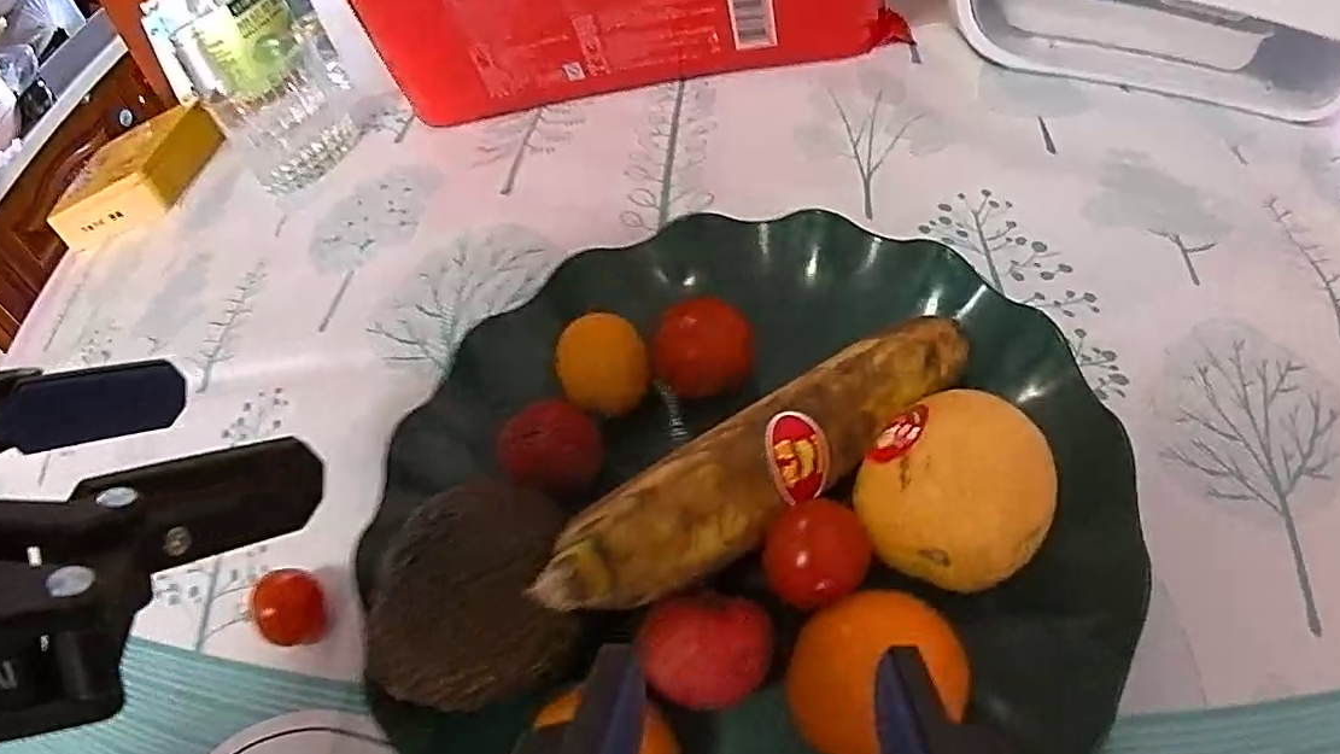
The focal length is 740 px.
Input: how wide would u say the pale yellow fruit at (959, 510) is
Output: 52 millimeters
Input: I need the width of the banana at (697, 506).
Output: 28 millimeters
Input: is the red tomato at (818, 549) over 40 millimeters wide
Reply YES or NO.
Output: NO
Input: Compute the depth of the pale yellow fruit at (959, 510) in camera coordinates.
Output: 176 millimeters
